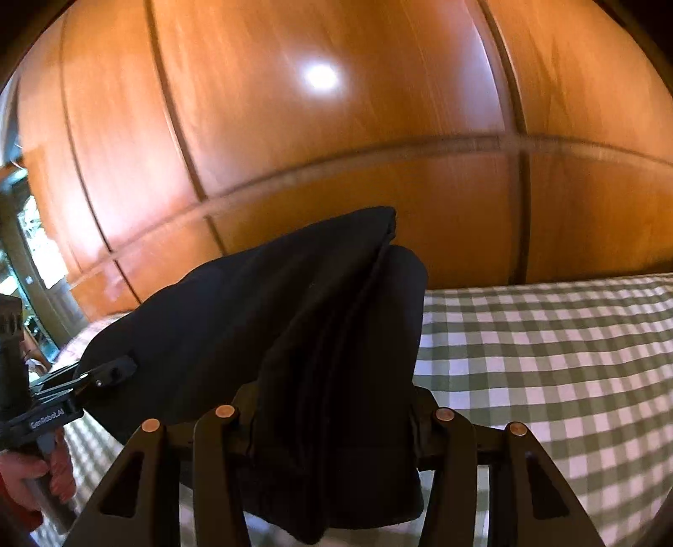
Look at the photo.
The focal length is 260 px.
Does the camera see pixel (x=361, y=175) from a shorter distance than pixel (x=165, y=220)? Yes or no?
=> yes
Please report the distance between the lens and pixel (x=425, y=258). Measure in cm. A rough figure will do. Leave out the unit.
=> 28
Determine whether pixel (x=213, y=86) is located at a distance greater than 9.1 centimetres from the camera. Yes or no?
=> yes
From this vantage point, how far off is pixel (x=308, y=473)? Measure in cm. A rough figure will do. Leave out the unit.
=> 7
